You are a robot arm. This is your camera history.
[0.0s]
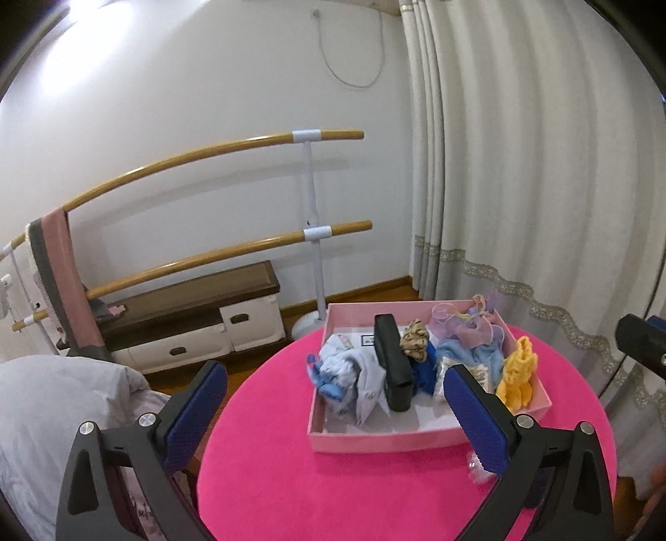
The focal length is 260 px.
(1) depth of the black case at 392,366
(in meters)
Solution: 0.285
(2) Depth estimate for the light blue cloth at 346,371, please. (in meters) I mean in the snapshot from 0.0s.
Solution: 0.274
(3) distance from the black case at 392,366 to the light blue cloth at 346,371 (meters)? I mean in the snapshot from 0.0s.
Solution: 0.055
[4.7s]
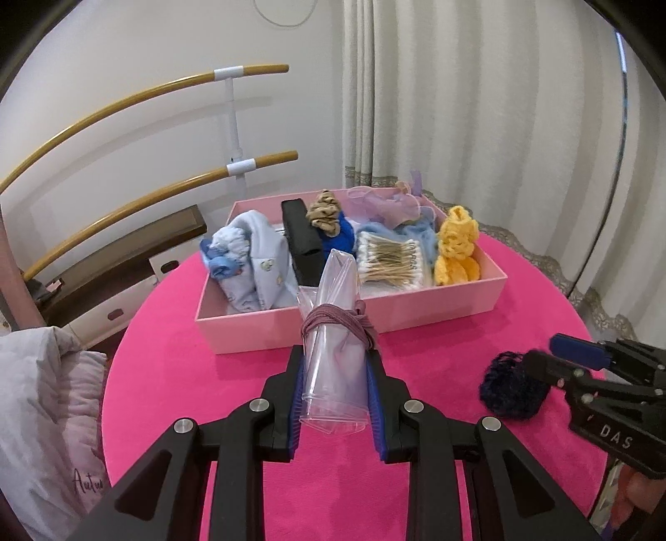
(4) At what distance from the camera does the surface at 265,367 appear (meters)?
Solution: 0.226
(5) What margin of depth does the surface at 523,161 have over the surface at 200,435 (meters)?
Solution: 0.562
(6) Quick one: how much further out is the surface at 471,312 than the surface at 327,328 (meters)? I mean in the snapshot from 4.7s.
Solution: 0.101
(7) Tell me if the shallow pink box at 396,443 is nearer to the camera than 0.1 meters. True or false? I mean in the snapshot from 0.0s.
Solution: False
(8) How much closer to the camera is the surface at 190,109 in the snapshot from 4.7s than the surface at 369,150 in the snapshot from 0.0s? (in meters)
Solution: 0.436
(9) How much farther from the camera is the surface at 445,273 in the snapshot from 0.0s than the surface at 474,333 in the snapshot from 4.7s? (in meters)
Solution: 1.152
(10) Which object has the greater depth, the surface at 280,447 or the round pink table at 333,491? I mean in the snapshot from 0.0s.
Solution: surface at 280,447
